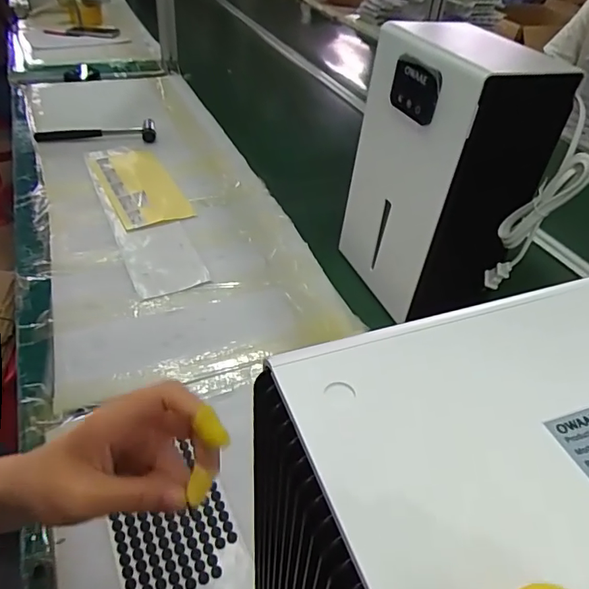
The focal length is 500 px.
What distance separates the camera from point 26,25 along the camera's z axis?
1.750 m

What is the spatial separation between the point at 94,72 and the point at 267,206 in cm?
84.6

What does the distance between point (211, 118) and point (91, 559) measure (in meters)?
0.995

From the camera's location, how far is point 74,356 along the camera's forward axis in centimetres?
61.1

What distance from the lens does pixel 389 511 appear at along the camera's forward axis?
0.132 m

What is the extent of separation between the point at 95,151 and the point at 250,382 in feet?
2.247

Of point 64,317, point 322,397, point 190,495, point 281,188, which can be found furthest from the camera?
point 281,188

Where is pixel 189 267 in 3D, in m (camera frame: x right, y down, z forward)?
(-0.159, -0.040, 0.754)

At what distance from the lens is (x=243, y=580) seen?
0.434 meters

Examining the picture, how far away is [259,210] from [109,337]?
35.8 centimetres

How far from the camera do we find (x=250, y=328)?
26.44 inches

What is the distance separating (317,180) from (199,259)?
35.0 centimetres

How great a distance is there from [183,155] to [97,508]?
3.025 feet

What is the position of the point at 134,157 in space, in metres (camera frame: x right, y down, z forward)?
(-0.324, -0.276, 1.005)

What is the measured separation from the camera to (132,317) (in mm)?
672

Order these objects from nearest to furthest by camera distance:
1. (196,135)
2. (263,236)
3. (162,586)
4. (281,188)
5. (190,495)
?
(190,495)
(162,586)
(263,236)
(281,188)
(196,135)

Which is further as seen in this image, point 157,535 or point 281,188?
point 281,188

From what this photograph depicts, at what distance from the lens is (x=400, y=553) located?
125 millimetres

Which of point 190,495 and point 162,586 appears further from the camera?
point 162,586

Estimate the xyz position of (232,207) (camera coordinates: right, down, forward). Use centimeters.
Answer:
(-11.0, -15.4, 88.9)

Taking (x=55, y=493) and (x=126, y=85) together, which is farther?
(x=126, y=85)

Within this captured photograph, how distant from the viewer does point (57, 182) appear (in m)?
0.938

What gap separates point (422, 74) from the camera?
1.820 ft
